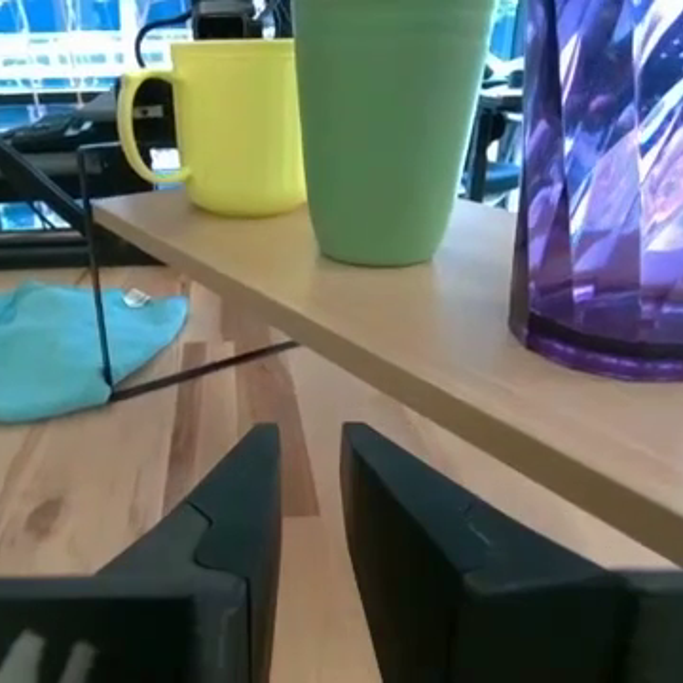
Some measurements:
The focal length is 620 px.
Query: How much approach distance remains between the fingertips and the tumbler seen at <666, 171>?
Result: 2.1 in
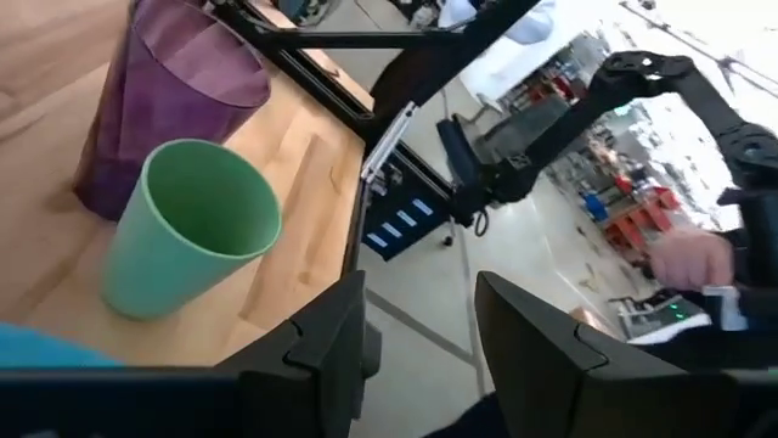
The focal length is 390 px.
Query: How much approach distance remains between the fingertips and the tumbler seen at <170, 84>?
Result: 5.4 in
